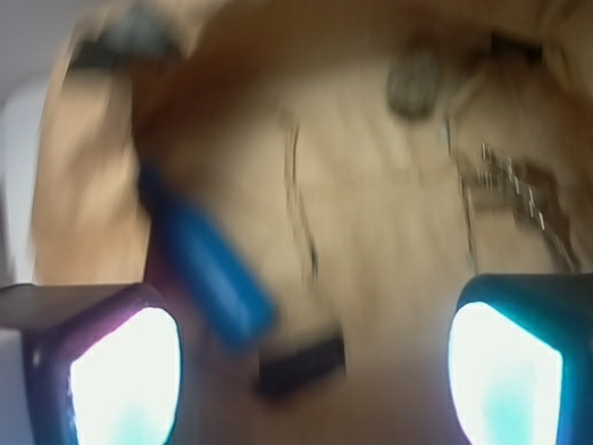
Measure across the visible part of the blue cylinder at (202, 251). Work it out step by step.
True size: about 3.0 cm
Endpoints: (176, 271), (223, 237)
Size in pixels = sqrt((223 - 176)^2 + (271 - 237)^2) = 58 px
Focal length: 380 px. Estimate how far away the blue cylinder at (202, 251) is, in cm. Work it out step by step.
Distance from the camera = focal length * true size / size in pixels = 380 * 3.0 / 58 = 19.7 cm
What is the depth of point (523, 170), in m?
0.230
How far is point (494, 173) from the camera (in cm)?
23.2
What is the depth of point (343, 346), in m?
0.213
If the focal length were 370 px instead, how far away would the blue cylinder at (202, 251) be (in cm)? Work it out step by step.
Distance from the camera = focal length * true size / size in pixels = 370 * 3.0 / 58 = 19.1 cm
